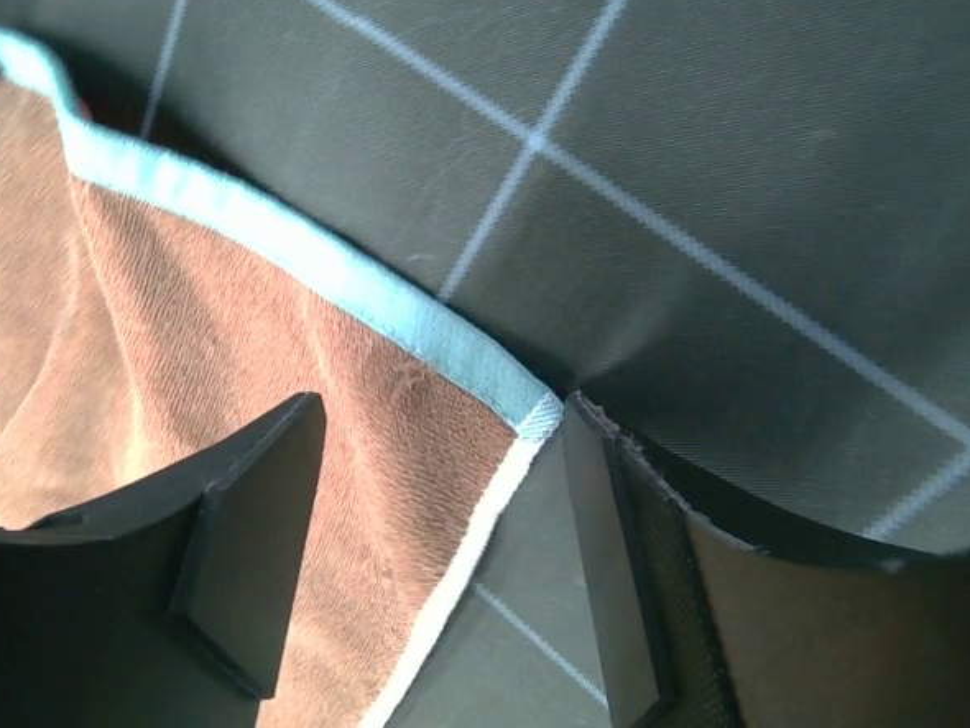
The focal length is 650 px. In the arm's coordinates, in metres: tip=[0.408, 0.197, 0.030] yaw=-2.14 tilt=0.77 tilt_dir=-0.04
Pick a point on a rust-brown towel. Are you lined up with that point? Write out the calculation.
Rust-brown towel: pixel (160, 301)
Going straight down, the gripper lands at: (461, 396)
Offset right in the picture ≈ -0.093 m
Offset up in the picture ≈ 0.017 m
Picture right, in the arm's axes = (cos(yaw), sin(yaw)) = (cos(-2.14), sin(-2.14)) = (-0.539, -0.842)
Picture up, in the arm's axes = (-sin(yaw), cos(yaw)) = (0.842, -0.539)
Move = offset right × picture right + offset up × picture up = -0.093 × (-0.539, -0.842) + 0.017 × (0.842, -0.539) = (0.064, 0.069) m
Target = tip + move = (0.408, 0.197) + (0.064, 0.069) = (0.472, 0.266) m
Length of the move = √(0.064² + 0.069²) = 0.094 m
Lined up (within 0.02 m)? 0.094 ≥ 0.02, so no
